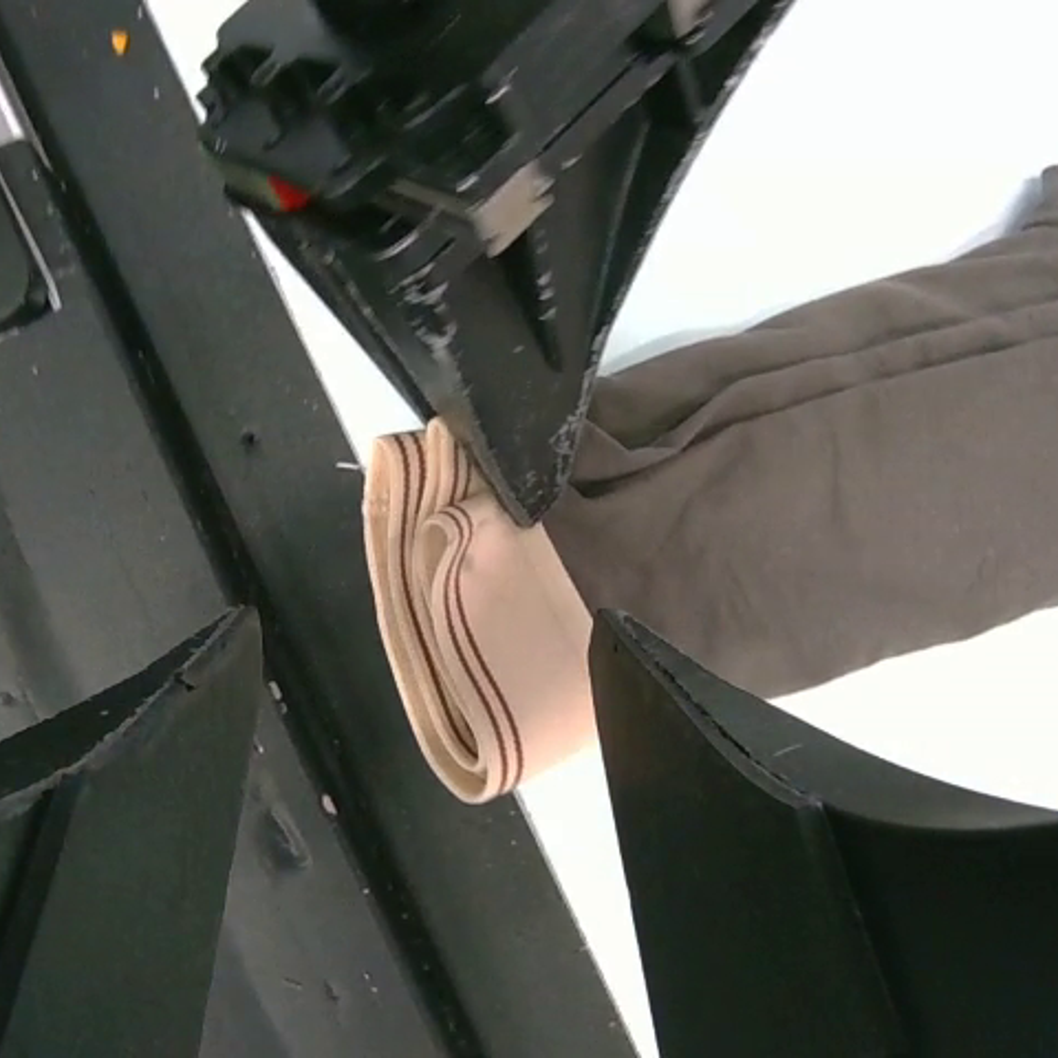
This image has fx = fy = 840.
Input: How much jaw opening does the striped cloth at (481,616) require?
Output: 4.6cm.
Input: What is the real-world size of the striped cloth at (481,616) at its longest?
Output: 7.9cm.
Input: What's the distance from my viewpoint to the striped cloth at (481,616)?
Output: 18.5cm.
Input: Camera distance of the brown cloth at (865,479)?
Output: 23.6cm.
